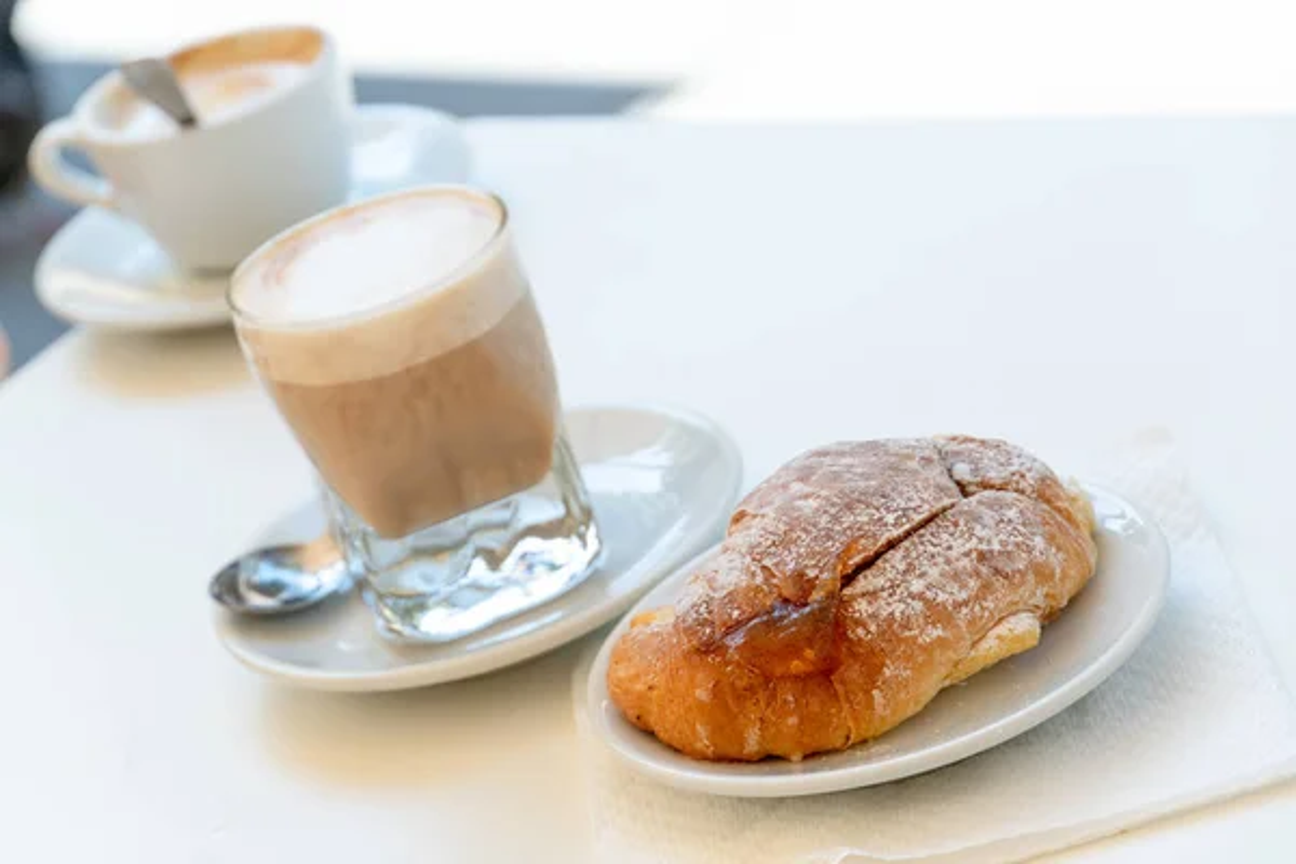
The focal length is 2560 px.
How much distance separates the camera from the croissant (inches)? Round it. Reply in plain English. About 24 in from the camera.
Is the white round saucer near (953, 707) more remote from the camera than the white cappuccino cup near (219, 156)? Nope
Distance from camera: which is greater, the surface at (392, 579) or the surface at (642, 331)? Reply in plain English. The surface at (642, 331) is further.
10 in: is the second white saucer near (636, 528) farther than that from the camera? Yep
